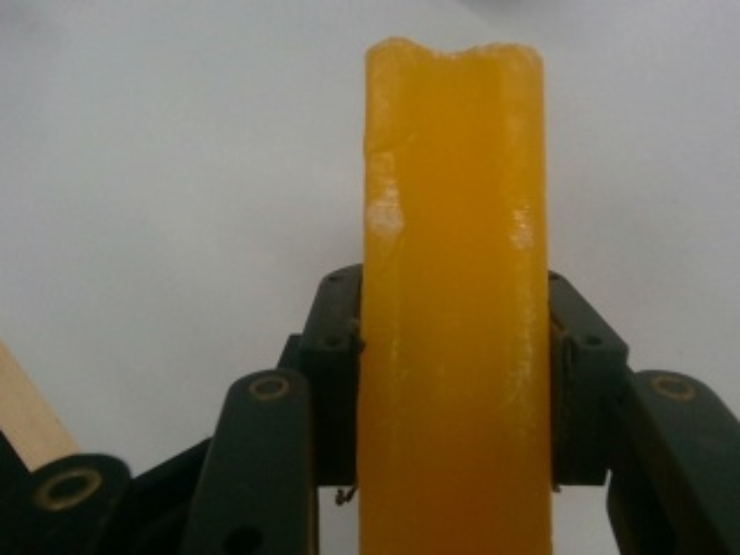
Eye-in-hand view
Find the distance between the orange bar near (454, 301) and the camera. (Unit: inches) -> ~3.0 in.
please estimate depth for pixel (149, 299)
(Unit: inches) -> ~8.2 in.
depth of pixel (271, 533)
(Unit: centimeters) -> ~4.8 cm.
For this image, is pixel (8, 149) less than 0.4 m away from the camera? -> Yes.
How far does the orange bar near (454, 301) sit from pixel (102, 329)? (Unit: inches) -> ~7.0 in.
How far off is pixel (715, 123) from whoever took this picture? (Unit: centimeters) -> ~18.8 cm.
